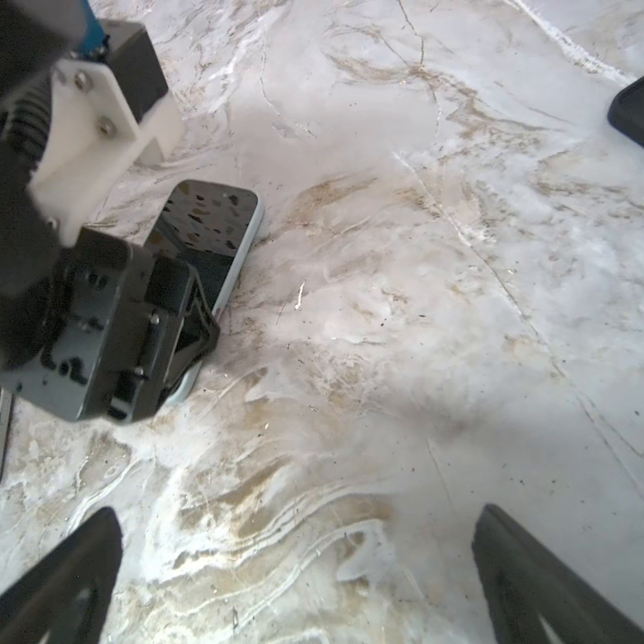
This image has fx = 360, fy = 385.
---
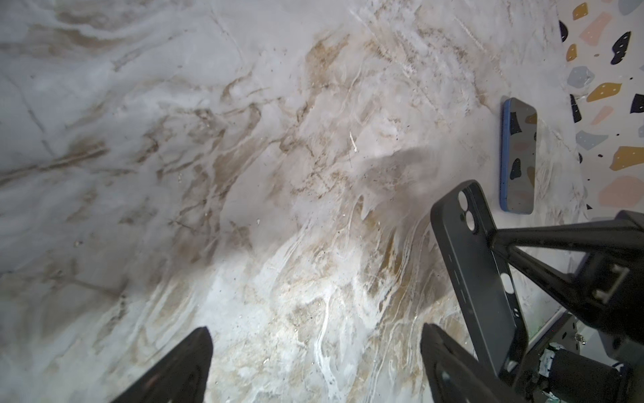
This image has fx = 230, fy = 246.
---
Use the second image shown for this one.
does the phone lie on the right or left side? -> Right
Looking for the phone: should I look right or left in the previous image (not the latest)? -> Left
